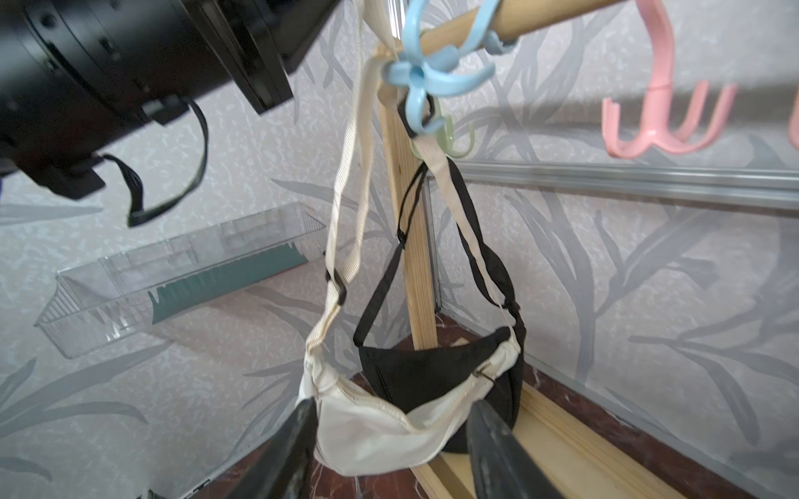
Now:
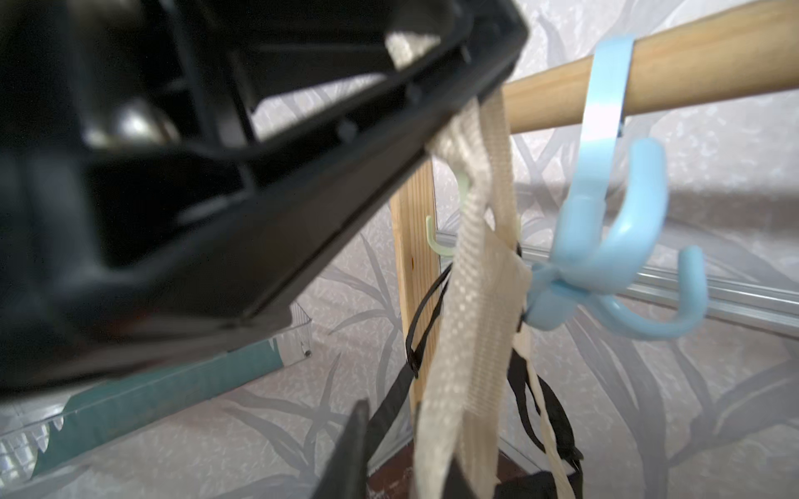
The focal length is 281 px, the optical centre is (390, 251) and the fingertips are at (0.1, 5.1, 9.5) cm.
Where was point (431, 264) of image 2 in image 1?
[413, 164]
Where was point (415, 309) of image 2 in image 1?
[402, 198]
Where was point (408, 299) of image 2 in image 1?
[398, 194]
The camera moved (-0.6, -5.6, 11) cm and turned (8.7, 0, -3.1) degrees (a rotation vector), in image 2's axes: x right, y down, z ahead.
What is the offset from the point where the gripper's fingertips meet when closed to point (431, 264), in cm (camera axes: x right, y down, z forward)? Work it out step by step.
In image 1: (413, 164)
Lens distortion: small, but non-square pixels can throw off triangulation
Depth by eye ~ 30.9 cm
Right of the camera = (x - centre x) * depth / focal length = (431 - 390) * 30.9 / 281 = 4.5 cm
Down from the camera = (y - centre y) * depth / focal length = (264 - 251) * 30.9 / 281 = 1.4 cm
Offset = (right, down, depth) - fingertips = (4.5, 1.4, 30.9) - (0.1, 5.1, 9.5) = (4.4, -3.7, 21.4) cm
Would closing now pinch that exact spot? no
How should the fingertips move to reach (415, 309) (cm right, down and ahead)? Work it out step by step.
In image 1: (402, 198)
Lens distortion: small, but non-square pixels can throw off triangulation
Depth by eye ~ 30.6 cm
Right of the camera ~ 2.8 cm
Down from the camera ~ 5.9 cm
Offset = (right, down, depth) - fingertips = (2.8, 5.9, 30.6) - (0.1, 5.1, 9.5) = (2.7, 0.8, 21.1) cm
Would closing now pinch that exact spot? no
